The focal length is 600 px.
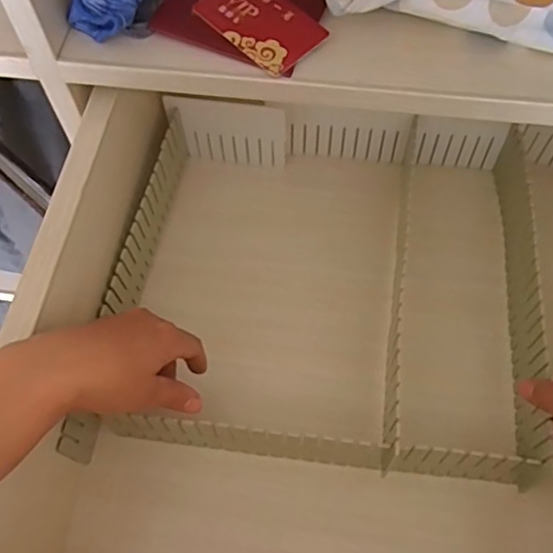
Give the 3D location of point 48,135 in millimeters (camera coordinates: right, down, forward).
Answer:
(-203, -125, 520)

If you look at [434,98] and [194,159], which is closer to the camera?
[434,98]

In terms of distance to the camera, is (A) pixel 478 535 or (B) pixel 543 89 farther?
(A) pixel 478 535

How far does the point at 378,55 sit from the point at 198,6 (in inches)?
5.16

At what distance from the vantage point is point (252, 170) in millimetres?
603

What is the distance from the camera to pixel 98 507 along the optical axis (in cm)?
48.0

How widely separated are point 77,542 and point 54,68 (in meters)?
0.352

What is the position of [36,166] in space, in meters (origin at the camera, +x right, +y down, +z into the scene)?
(-0.210, -0.096, 0.514)

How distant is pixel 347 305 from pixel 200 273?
140 mm

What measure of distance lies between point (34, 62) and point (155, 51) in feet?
0.274

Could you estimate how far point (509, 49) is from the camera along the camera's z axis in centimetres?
39.8

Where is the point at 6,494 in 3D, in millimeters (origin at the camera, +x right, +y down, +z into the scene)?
(-195, 157, 438)

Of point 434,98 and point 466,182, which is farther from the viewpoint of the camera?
point 466,182

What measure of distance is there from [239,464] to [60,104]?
13.19 inches

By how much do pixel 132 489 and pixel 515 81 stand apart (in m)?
0.423

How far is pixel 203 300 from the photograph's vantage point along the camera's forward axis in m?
0.554

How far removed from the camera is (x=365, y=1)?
382 millimetres

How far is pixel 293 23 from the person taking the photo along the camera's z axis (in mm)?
403

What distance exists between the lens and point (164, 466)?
0.515 metres

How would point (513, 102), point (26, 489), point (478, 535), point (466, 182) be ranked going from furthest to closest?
point (466, 182) → point (478, 535) → point (26, 489) → point (513, 102)

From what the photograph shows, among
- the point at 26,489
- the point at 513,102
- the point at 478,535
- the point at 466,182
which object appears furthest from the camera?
the point at 466,182

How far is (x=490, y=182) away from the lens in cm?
58.4

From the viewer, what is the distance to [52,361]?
326 mm
